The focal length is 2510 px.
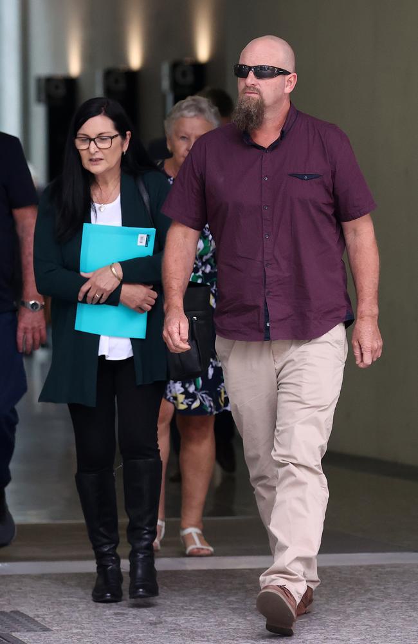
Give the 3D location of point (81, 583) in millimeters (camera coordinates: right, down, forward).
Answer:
(-478, 982, 9453)

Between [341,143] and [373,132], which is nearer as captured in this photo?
[341,143]

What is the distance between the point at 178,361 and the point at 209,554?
6.67 ft

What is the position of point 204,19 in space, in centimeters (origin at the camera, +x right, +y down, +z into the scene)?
(-5, -301, 2498)

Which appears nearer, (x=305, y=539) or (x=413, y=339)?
(x=305, y=539)

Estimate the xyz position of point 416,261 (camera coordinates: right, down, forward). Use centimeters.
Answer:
(121, -35, 1465)

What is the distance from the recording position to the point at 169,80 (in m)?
27.4

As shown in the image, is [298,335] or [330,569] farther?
[330,569]

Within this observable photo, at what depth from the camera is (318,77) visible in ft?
53.2

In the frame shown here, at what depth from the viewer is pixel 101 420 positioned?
29.3 ft

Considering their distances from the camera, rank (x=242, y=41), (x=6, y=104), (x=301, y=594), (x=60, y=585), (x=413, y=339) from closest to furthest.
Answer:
(x=301, y=594)
(x=60, y=585)
(x=413, y=339)
(x=242, y=41)
(x=6, y=104)

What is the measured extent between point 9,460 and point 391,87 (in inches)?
203

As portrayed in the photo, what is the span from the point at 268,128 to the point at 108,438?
130cm

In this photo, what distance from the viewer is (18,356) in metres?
10.4

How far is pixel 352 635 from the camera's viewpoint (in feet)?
25.6

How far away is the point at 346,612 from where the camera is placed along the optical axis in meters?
8.42

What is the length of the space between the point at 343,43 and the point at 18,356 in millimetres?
6126

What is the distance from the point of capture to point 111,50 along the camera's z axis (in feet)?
111

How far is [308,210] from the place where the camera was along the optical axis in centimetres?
827

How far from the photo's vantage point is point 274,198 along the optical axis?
8281 mm

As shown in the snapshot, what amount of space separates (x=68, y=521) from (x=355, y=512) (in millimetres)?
1449

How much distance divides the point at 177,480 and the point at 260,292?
626 cm

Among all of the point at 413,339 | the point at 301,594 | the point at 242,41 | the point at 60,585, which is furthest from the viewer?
the point at 242,41
